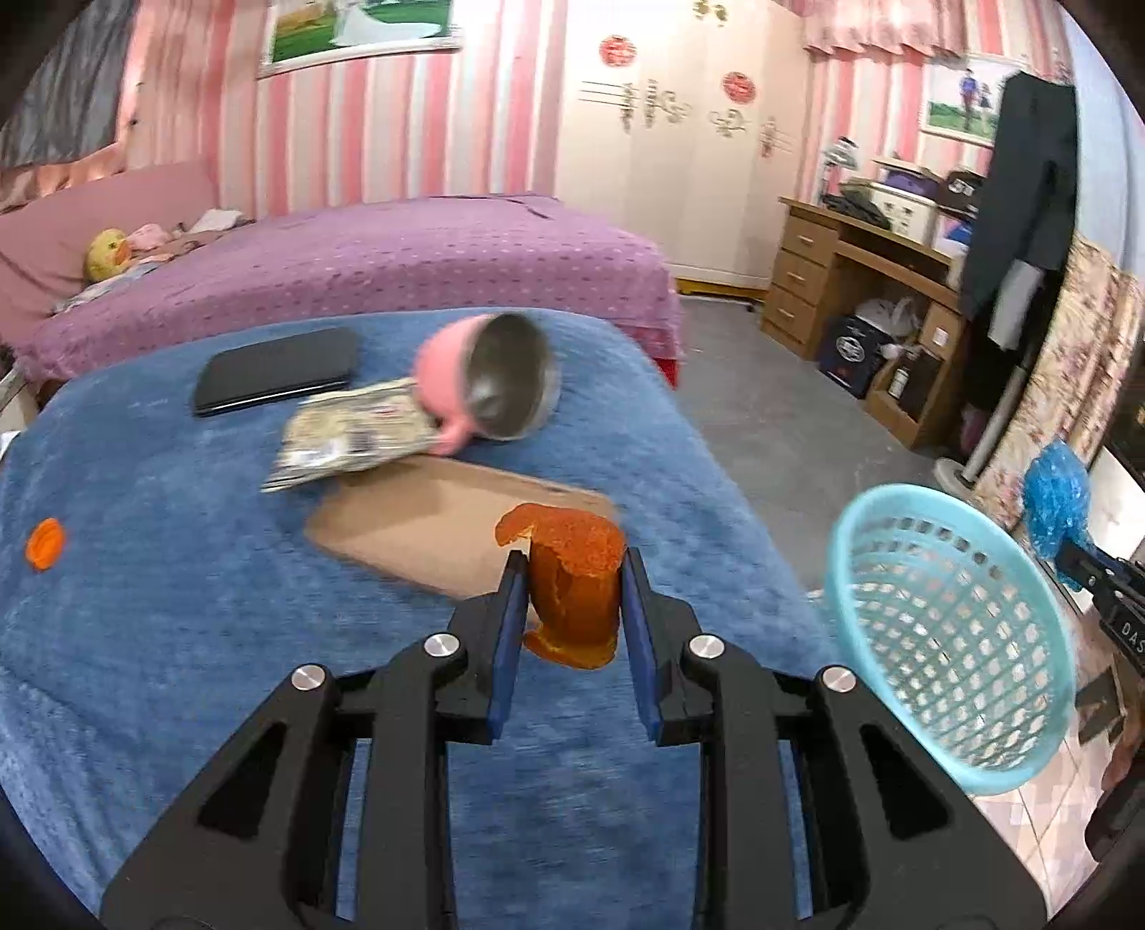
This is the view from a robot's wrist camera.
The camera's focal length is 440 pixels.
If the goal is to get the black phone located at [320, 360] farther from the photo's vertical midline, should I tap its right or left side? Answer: Right
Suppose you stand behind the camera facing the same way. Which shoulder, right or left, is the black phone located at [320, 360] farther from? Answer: Right
